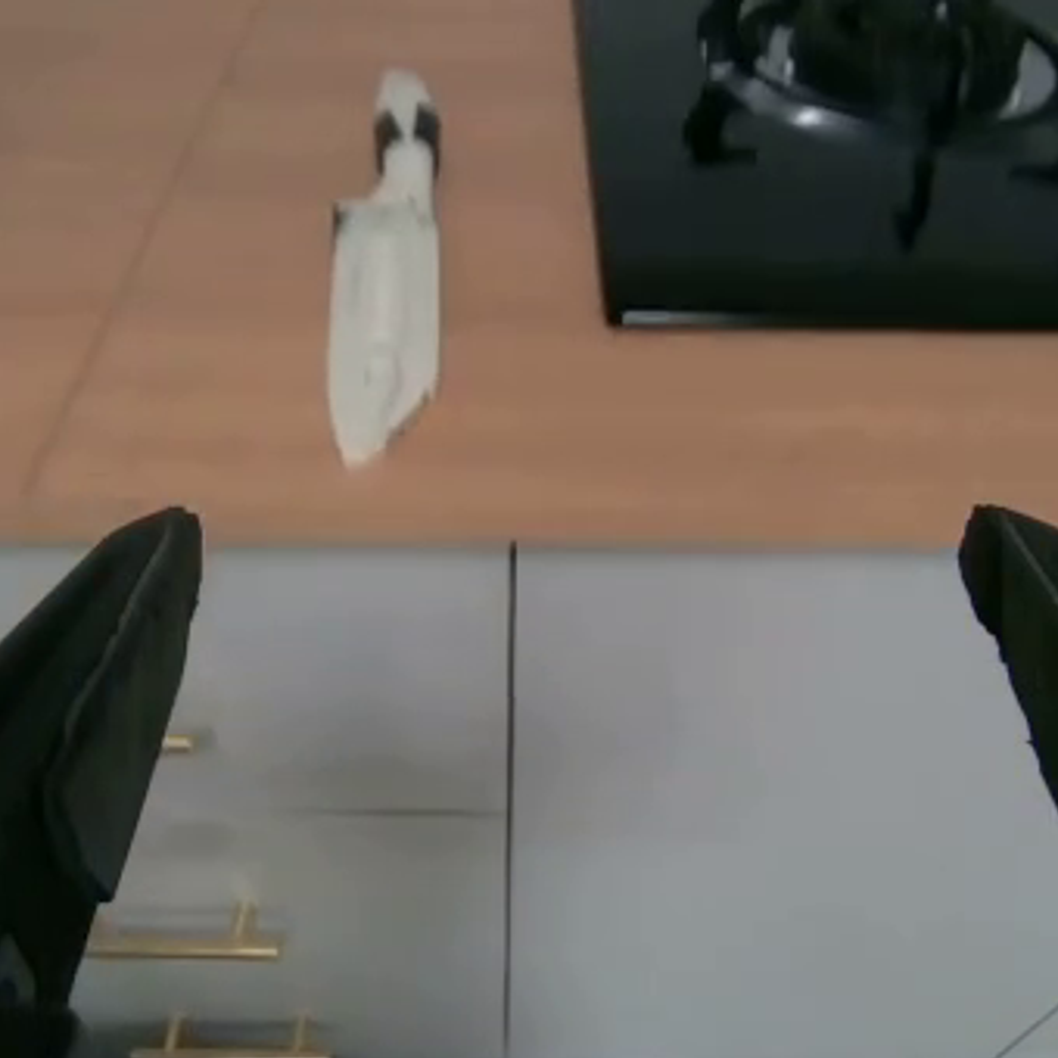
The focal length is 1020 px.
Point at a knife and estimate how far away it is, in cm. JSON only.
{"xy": [384, 278], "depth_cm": 39.6}
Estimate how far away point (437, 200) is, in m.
0.45
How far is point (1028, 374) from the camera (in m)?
0.39
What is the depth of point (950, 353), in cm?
39.3
